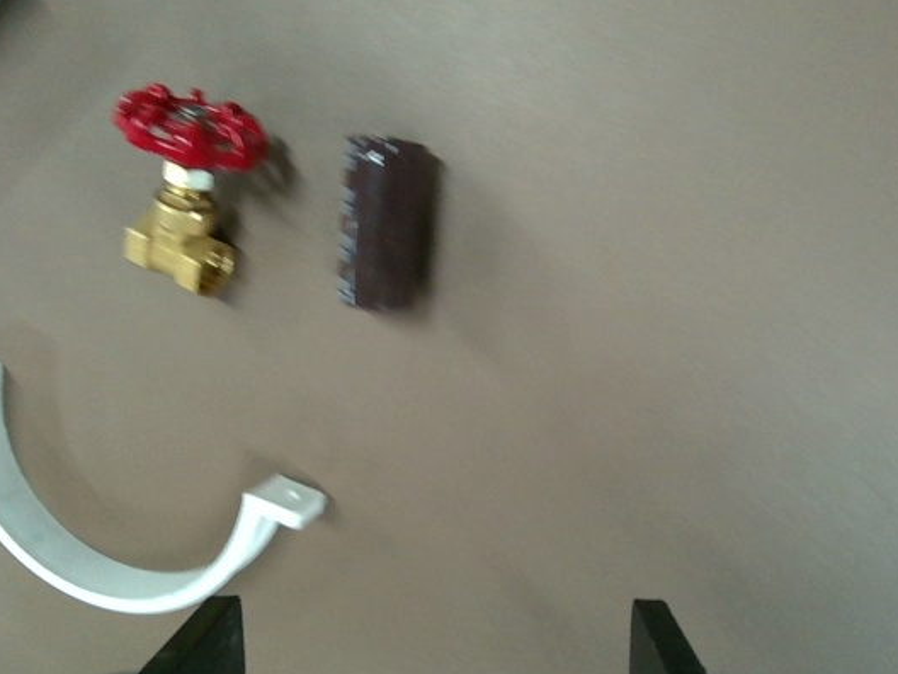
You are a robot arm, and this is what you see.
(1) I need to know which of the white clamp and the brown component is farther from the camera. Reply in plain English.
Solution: The white clamp is the farther one.
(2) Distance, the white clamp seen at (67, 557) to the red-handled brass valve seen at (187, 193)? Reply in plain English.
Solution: Roughly 197mm.
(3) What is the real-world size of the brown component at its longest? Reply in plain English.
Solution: 62mm.
